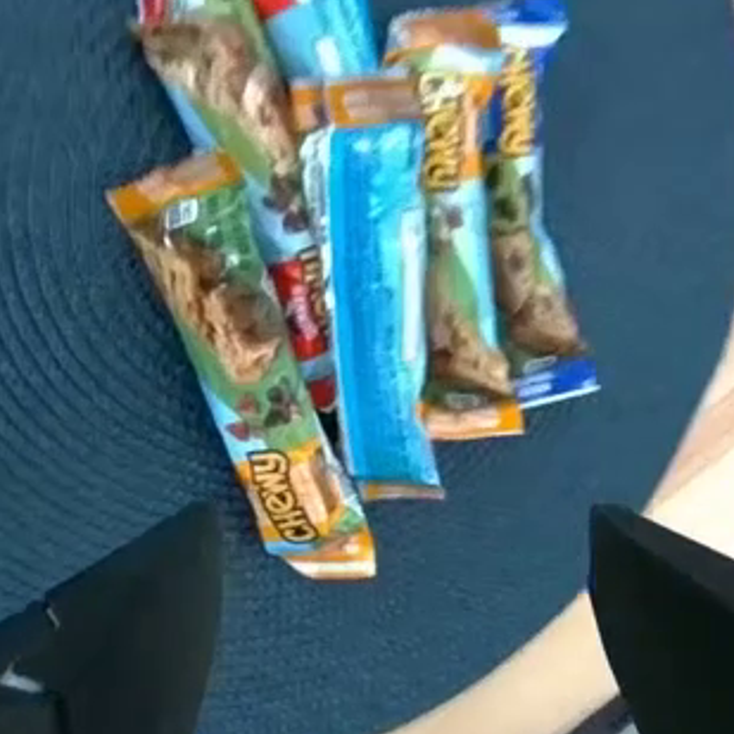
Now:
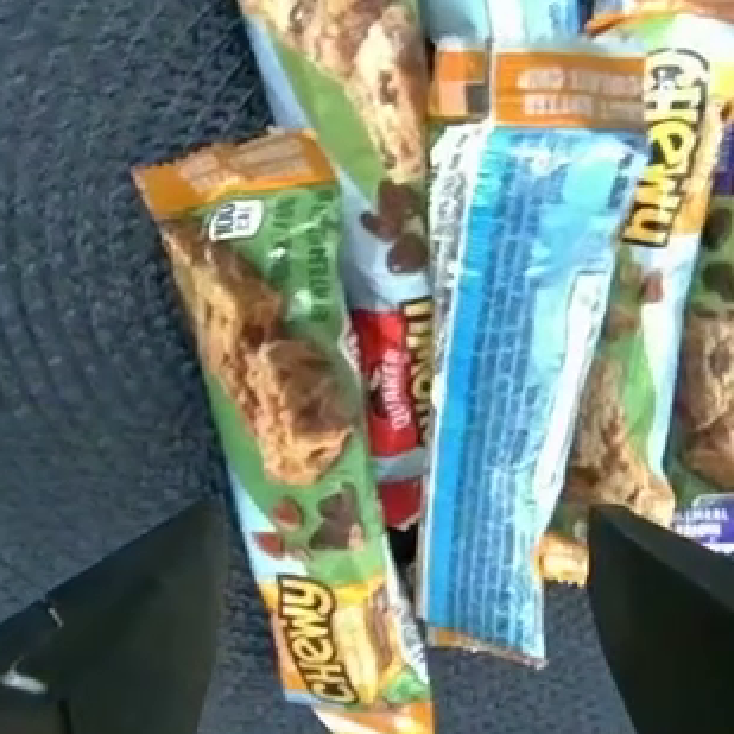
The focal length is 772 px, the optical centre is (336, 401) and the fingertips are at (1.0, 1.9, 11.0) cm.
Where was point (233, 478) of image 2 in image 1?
[206, 392]
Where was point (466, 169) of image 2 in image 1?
[322, 159]
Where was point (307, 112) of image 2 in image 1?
[216, 138]
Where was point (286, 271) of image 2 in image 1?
[220, 241]
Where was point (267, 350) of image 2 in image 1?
[215, 293]
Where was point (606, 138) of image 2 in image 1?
[400, 125]
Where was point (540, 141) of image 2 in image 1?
[362, 134]
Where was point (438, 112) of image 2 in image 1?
[298, 127]
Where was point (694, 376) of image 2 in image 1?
[502, 277]
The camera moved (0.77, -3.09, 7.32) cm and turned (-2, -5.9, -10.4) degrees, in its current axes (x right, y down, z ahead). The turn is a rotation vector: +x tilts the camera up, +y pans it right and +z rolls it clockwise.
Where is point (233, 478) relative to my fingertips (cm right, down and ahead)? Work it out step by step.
Same point in image 1: (206, 392)
Lens distortion: small
Corrected for the turn = (206, 392) rotated by (2, 5.9, 10.4) degrees = (292, 349)
Shift in y = 349 - 478 = -129 px
Pixels from centre = 349 - 401 = -52 px
Depth = (focal length * move down - pixels from centre * move ahead) / shift = (772 * (-3.09) - (-52) * 7.32) / (-129) = (-2385.48 - (-380.64)) / (-129) = -2004.84 / (-129) = 15.5 cm
Right of the camera = (x - centre x) * depth / focal length = (233 - 336) * 15.5 / 772 = -2.1 cm
Down from the camera = (y - centre y) * depth / focal length = (478 - 401) * 15.5 / 772 = 1.5 cm
From the fingertips = (right, down, depth) - fingertips = (-2.1, 1.5, 15.5) - (1.0, 1.9, 11.0) = (-3.1, -0.4, 4.5) cm
Between the fingers? no
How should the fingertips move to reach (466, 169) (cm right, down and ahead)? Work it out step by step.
Same point in image 1: (322, 159)
Lens distortion: small
Corrected for the turn = (322, 159) rotated by (2, 5.9, 10.4) degrees = (449, 136)
Shift in y = 136 - 169 = -33 px
Pixels from centre = 136 - 401 = -265 px
Depth = (focal length * move down - pixels from centre * move ahead) / shift = (772 * (-3.09) - (-265) * 7.32) / (-33) = (-2385.48 - (-1939.8)) / (-33) = -445.68 / (-33) = 13.5 cm
Right of the camera = (x - centre x) * depth / focal length = (466 - 336) * 13.5 / 772 = 2.3 cm
Down from the camera = (y - centre y) * depth / focal length = (169 - 401) * 13.5 / 772 = -4.1 cm
From the fingertips = (right, down, depth) - fingertips = (2.3, -4.1, 13.5) - (1.0, 1.9, 11.0) = (1.3, -6.0, 2.5) cm
Between the fingers? no
